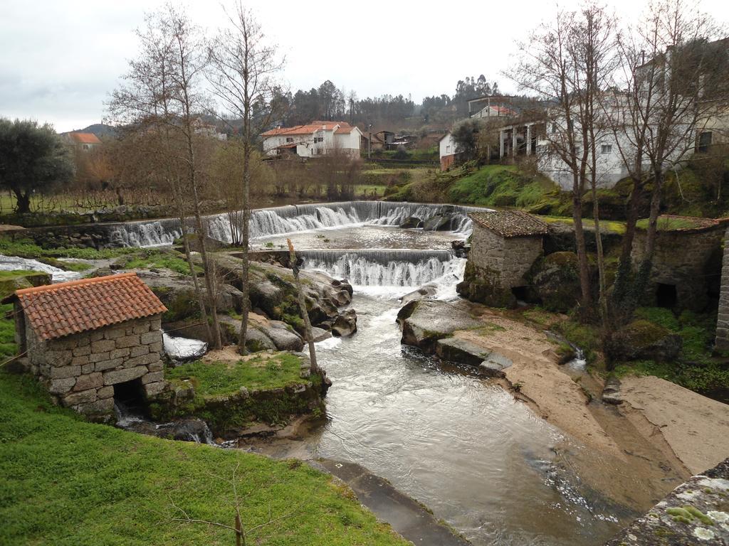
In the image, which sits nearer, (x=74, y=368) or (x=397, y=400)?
(x=74, y=368)

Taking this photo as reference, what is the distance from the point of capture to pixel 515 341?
15.2 metres

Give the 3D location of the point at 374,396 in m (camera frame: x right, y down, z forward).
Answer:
(0.27, 3.27, 12.62)

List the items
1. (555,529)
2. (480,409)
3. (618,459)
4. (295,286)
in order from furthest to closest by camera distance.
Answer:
(295,286), (480,409), (618,459), (555,529)

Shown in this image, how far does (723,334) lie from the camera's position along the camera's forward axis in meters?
12.8

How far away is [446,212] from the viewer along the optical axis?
3634 cm

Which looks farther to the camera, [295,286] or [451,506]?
[295,286]

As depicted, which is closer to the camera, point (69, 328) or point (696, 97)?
point (69, 328)

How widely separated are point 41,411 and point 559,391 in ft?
37.3

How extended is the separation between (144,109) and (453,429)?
1078 cm

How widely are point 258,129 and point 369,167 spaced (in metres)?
48.2

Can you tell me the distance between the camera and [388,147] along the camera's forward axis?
7369 centimetres

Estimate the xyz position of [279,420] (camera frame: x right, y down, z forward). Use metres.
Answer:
(-1.87, 3.25, 10.48)

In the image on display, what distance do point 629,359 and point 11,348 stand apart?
15.2m

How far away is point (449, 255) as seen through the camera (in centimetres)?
2361

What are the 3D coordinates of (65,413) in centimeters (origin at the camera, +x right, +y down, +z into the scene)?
(-532, 250, 847)

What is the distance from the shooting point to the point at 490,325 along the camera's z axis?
54.2ft

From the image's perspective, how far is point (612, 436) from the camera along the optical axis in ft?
34.2

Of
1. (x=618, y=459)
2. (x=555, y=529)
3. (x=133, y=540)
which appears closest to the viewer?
(x=133, y=540)

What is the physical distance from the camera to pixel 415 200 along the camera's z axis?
44188mm

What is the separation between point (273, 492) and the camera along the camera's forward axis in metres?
7.04

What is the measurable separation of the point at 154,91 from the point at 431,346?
35.2ft

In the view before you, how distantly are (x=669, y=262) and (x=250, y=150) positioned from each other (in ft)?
43.7
